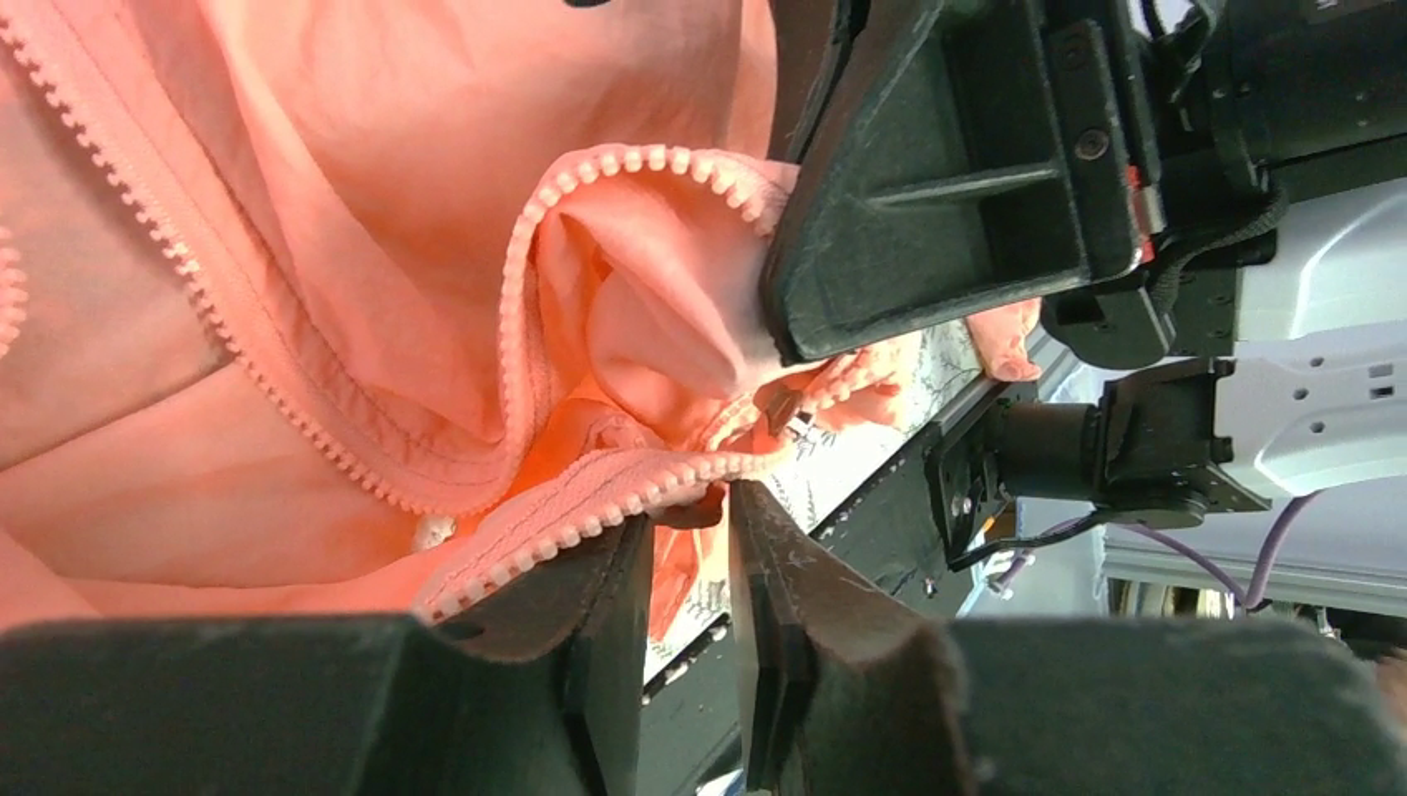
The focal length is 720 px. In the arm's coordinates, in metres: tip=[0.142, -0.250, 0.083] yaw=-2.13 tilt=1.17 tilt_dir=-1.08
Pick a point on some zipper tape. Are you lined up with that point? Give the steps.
Zipper tape: pixel (564, 514)
Spot straight below the gripper: (503, 483)
Gap right in the image ≈ -0.045 m, after correcting for the viewing angle (in raw pixels, the point is right of the landing spot)
Gap up in the image ≈ 0.000 m
Image right, in the arm's axes = (cos(yaw), sin(yaw)) = (cos(-2.13), sin(-2.13)) = (-0.531, -0.848)
Image up, in the arm's axes = (-sin(yaw), cos(yaw)) = (0.848, -0.531)
Move = gap right * image right + gap up * image up = -0.045 * (-0.531, -0.848) + 0.000 * (0.848, -0.531) = (0.024, 0.038) m
Goal = tip + move = (0.142, -0.250) + (0.024, 0.038) = (0.166, -0.212) m
Length of the move = sqrt(0.024^2 + 0.038^2) = 0.045 m
Lined up (within 0.02 m)? 0.045 >= 0.02, so no
